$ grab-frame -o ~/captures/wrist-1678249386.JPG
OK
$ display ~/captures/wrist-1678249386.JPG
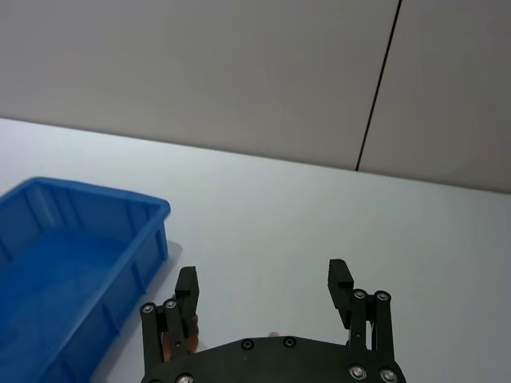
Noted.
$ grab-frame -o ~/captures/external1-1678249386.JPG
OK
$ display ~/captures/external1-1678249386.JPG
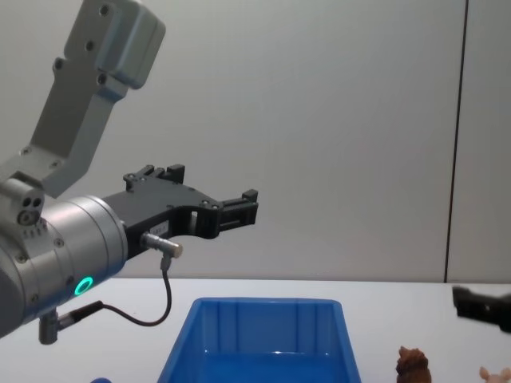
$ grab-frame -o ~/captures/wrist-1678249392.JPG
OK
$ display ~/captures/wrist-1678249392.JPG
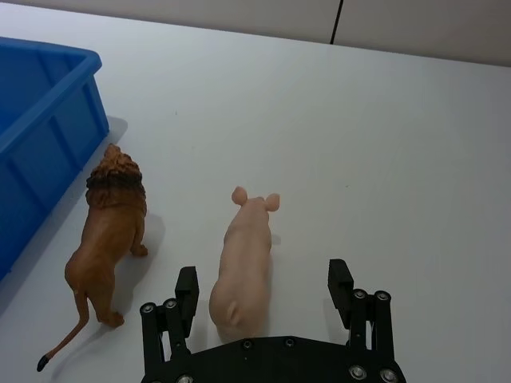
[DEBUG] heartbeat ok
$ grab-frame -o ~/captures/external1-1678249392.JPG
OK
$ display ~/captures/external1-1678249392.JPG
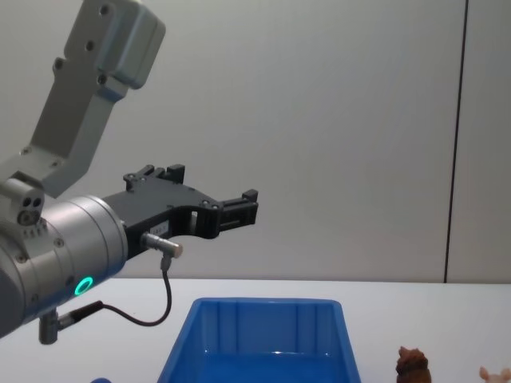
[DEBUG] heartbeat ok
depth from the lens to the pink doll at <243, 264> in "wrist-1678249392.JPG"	17.2 cm.
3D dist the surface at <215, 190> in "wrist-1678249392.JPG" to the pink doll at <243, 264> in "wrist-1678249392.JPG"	10.8 cm.
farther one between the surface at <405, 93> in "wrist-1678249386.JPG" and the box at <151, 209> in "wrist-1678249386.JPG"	The surface at <405, 93> in "wrist-1678249386.JPG".
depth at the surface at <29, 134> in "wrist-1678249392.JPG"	19.6 cm.
